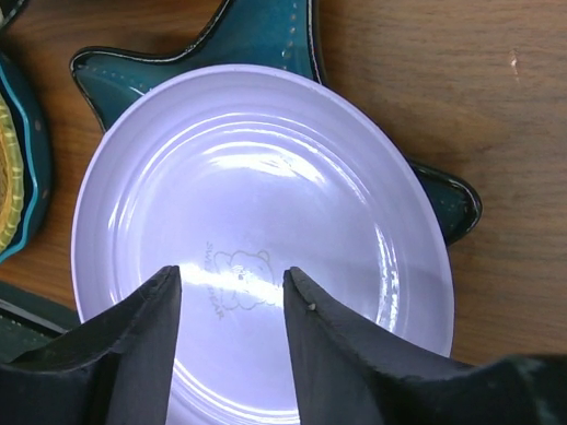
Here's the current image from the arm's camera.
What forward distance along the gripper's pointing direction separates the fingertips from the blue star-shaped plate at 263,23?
Roughly 10.7 centimeters.
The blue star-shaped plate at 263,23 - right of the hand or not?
Yes.
